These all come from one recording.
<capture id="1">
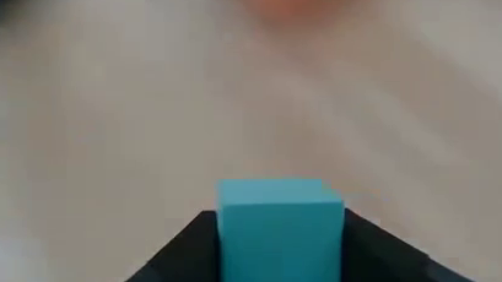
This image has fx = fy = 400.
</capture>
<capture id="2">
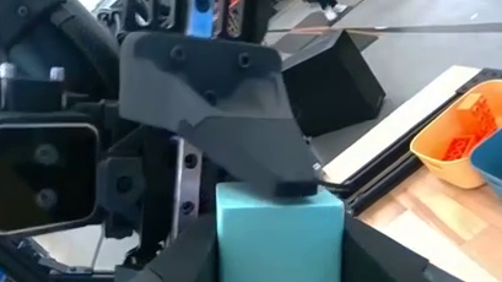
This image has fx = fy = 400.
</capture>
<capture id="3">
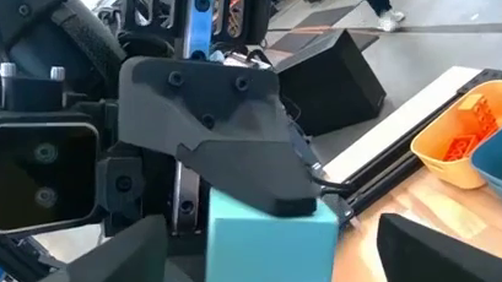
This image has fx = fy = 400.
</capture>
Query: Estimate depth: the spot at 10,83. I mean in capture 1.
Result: 392 mm from the camera.
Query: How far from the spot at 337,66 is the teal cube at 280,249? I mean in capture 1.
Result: I get 217 mm.
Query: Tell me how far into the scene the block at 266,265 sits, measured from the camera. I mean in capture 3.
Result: That's 109 mm.
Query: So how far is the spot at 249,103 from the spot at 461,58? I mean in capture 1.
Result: Just about 143 mm.
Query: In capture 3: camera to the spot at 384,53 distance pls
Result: Looks like 3285 mm.
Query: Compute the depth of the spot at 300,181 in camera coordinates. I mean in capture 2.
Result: Estimated at 96 mm.
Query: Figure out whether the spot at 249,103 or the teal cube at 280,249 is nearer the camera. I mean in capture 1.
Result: Going with the teal cube at 280,249.
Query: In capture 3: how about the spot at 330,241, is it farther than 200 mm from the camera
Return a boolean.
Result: false
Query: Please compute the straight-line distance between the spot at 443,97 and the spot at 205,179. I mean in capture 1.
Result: Approximately 164 mm.
